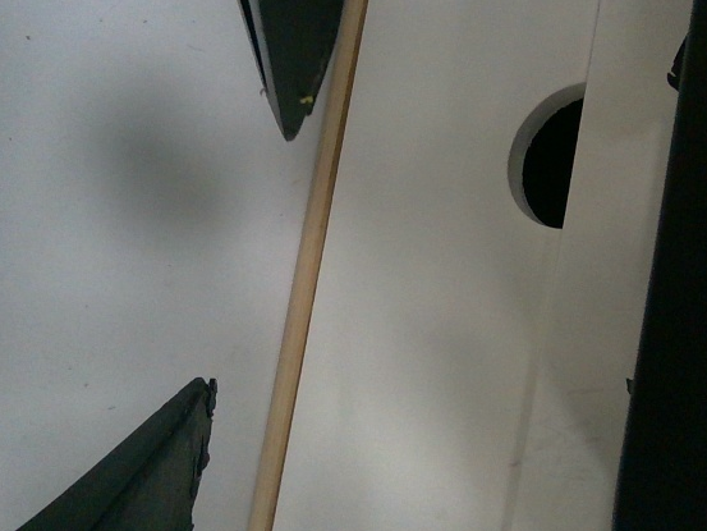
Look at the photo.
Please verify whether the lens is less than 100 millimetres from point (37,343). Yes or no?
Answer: no
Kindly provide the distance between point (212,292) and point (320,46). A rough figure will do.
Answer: 138 millimetres
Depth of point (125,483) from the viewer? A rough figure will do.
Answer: 73 millimetres
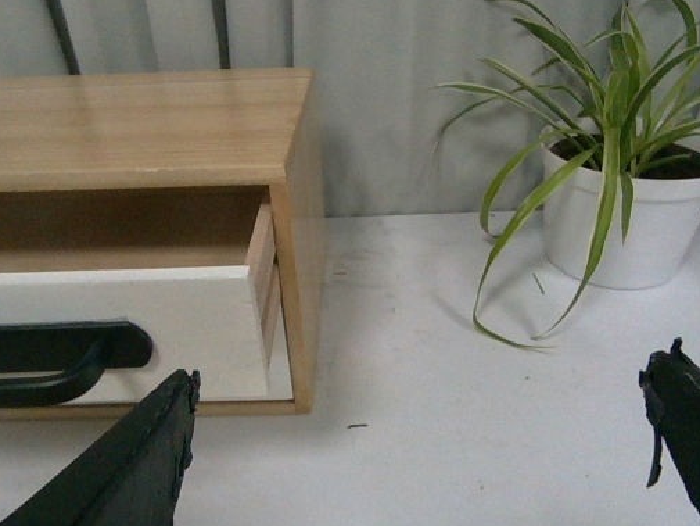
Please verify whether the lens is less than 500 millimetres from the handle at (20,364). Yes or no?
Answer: yes
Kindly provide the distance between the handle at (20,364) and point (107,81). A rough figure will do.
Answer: 359 millimetres
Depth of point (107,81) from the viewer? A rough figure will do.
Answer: 540 millimetres
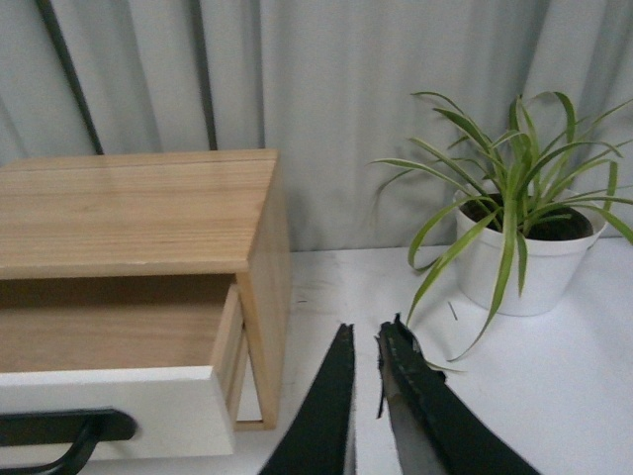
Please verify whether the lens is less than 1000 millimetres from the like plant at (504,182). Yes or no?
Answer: yes
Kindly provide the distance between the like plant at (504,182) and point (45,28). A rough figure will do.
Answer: 599 millimetres
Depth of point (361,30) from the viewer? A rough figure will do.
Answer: 490 millimetres
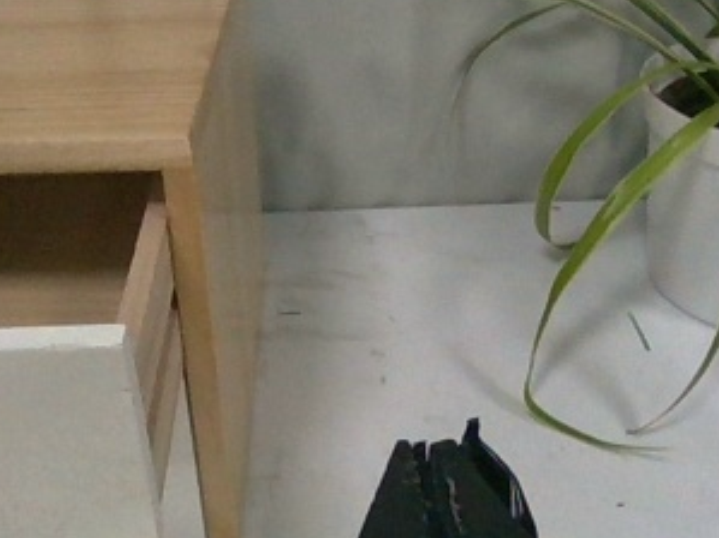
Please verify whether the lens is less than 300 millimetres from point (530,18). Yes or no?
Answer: no
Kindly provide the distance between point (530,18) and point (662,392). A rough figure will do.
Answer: 256 millimetres
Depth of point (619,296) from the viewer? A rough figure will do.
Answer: 625 millimetres
